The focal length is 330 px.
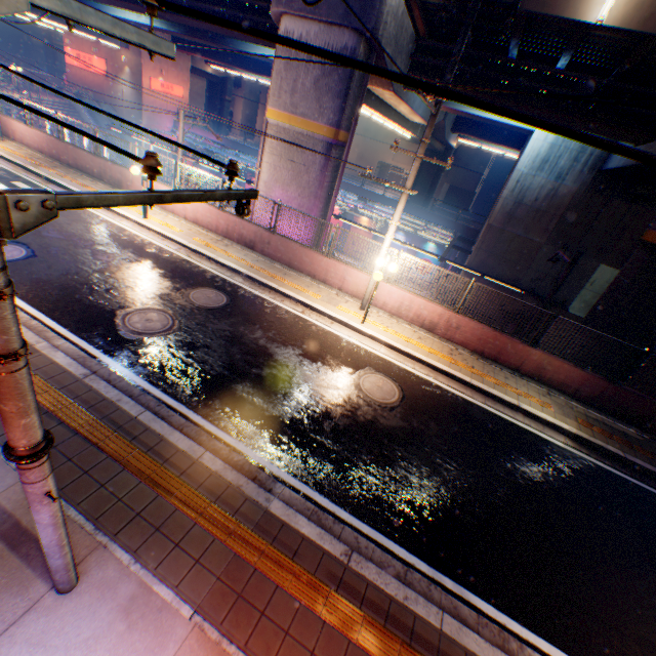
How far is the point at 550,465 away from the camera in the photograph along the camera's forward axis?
7.83m

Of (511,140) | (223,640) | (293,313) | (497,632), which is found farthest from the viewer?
(511,140)

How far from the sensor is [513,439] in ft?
27.2

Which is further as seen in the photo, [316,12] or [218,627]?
[316,12]

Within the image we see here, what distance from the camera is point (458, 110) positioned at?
18.0 metres

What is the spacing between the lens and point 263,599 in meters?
4.02

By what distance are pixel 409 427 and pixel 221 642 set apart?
5.15 meters

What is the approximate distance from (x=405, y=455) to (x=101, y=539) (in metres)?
5.23

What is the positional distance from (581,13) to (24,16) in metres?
54.9

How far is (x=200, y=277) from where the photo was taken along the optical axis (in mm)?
10961

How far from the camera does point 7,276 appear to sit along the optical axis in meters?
1.83

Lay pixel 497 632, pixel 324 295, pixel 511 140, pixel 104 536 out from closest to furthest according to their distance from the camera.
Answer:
pixel 104 536, pixel 497 632, pixel 324 295, pixel 511 140

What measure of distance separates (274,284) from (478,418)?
7616 mm

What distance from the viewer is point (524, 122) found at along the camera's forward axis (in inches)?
59.2

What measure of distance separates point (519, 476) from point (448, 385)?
9.40 feet

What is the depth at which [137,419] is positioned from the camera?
5.62 metres

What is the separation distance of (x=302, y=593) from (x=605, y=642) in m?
4.67

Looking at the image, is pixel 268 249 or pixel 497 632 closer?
pixel 497 632

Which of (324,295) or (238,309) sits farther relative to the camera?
(324,295)

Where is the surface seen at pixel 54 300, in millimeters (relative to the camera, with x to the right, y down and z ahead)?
(-6623, -659, 7953)

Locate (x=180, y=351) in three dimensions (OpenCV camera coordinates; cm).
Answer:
(-344, 54, 767)

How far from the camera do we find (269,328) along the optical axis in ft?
31.1

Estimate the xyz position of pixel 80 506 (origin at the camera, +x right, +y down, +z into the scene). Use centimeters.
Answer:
(-325, 235, 431)
